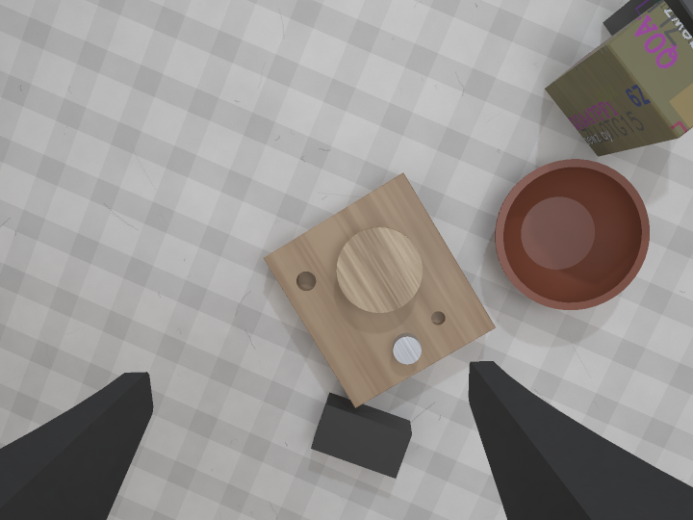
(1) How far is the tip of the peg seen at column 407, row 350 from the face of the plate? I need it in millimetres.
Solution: 10
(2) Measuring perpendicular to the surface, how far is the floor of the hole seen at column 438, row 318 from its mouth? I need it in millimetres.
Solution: 6
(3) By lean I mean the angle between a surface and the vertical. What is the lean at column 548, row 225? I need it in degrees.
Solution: 90
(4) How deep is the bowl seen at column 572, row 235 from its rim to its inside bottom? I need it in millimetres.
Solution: 26
